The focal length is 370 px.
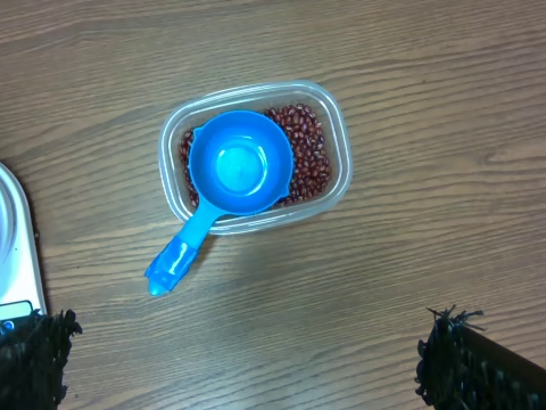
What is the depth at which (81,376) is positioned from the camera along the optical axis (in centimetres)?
36.4

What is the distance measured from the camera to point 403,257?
39.6 centimetres

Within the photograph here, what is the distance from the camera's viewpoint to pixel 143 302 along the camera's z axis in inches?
14.61

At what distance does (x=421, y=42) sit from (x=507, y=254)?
0.800ft

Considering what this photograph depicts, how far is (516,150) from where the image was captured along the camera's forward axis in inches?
16.10

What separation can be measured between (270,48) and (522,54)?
27.4 cm

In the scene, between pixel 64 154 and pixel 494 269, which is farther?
pixel 494 269

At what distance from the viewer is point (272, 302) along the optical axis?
38.3cm

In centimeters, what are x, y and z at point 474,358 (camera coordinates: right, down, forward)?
(4.2, 3.2, 8.0)

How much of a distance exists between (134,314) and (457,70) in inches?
16.84

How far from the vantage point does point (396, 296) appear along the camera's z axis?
0.394 metres

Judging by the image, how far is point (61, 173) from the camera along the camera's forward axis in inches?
14.40

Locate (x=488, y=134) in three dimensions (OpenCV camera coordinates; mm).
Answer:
(230, -75, 406)

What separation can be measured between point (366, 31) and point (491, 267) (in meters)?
0.284

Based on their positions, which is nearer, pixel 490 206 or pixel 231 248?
pixel 231 248

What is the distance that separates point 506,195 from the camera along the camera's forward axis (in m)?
0.407

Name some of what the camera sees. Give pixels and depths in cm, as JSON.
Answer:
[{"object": "small blue scoop", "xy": [230, 171], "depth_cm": 33.0}]
